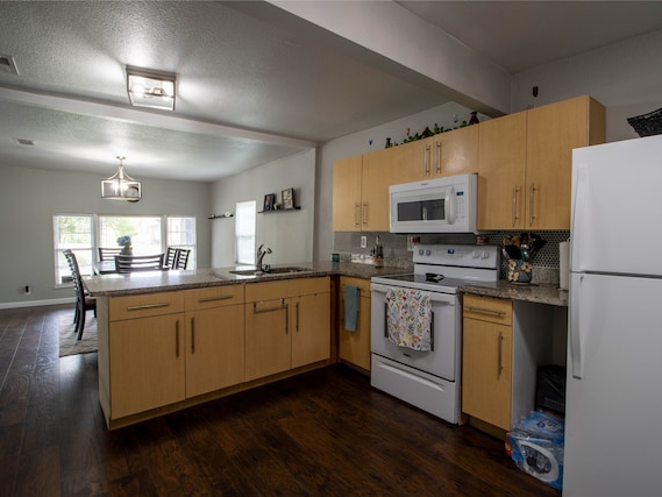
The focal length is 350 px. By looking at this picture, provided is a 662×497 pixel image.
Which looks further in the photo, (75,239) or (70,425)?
(75,239)

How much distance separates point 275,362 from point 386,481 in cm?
134

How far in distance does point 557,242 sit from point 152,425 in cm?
292

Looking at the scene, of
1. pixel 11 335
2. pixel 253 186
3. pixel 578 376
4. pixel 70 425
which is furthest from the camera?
pixel 253 186

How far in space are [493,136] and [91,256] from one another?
7099 millimetres

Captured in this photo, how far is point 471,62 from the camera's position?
2423mm

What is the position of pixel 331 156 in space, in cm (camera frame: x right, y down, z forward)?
(-1, -117, 441)

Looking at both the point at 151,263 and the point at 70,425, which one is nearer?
the point at 70,425

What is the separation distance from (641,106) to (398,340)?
208cm

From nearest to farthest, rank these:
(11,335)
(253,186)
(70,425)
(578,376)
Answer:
(578,376) → (70,425) → (11,335) → (253,186)

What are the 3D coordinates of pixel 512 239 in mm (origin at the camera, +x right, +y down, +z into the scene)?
(1293, -67, 2545)

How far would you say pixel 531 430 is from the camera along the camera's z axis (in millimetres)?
1948

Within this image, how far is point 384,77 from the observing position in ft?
8.62

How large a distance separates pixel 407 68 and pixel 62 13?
1931 mm

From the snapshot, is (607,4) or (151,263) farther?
(151,263)

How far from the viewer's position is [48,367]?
314 cm

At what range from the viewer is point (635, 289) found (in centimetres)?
150

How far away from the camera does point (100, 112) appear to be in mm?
3002

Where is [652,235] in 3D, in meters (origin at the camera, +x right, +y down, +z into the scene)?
(1.30, -0.05, 1.47)

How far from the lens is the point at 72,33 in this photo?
199cm

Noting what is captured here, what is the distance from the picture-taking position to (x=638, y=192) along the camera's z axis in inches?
59.1

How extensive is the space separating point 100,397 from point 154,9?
252 cm

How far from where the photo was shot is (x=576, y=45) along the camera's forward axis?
233 cm
